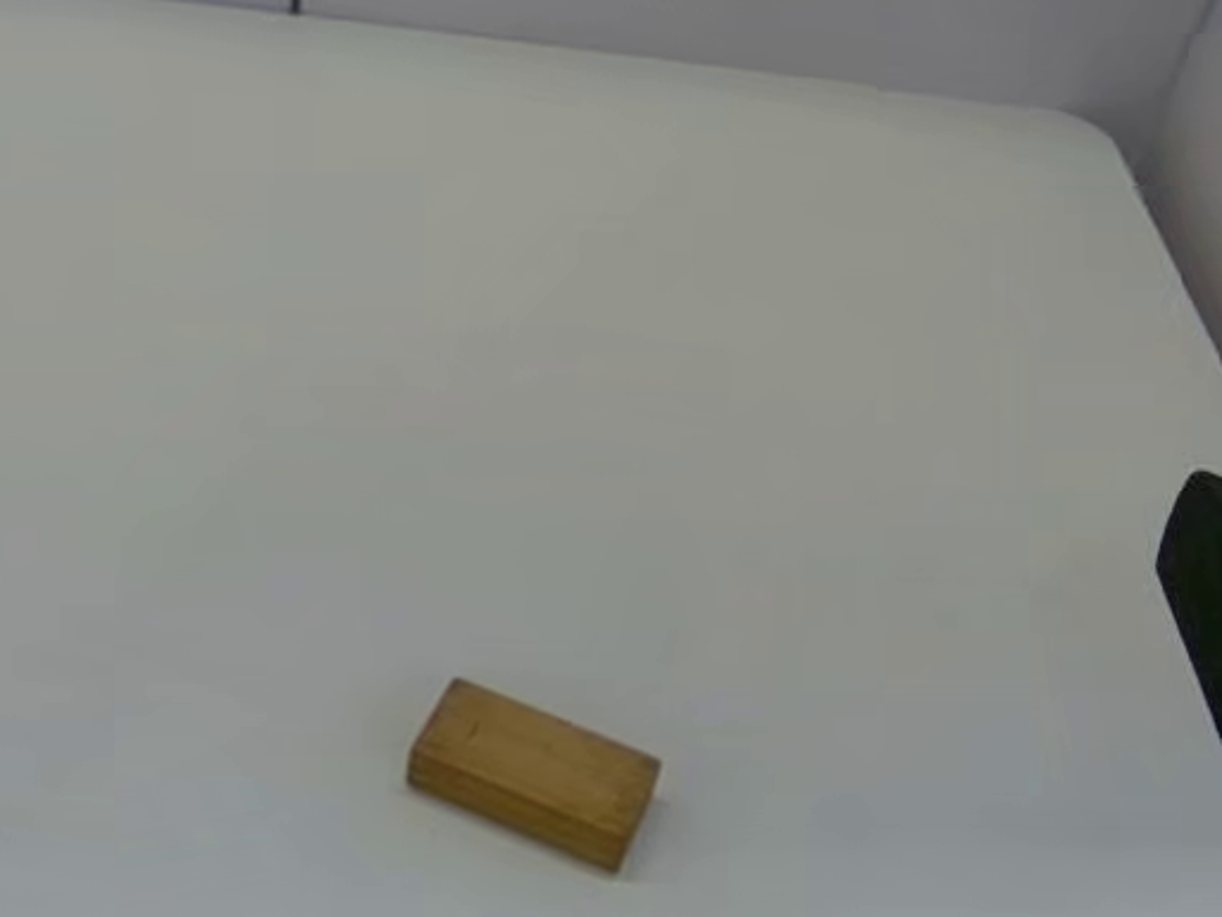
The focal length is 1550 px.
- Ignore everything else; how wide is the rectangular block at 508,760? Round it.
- roughly 3 cm
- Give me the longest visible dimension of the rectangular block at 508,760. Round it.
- roughly 6 cm
